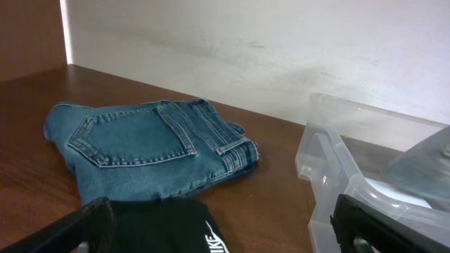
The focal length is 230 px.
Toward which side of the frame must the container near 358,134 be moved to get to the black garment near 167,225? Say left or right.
left
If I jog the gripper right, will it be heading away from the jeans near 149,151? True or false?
true
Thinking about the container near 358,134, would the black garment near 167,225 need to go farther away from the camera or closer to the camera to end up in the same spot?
farther
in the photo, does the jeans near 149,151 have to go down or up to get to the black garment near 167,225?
down
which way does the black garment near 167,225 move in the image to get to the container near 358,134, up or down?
up
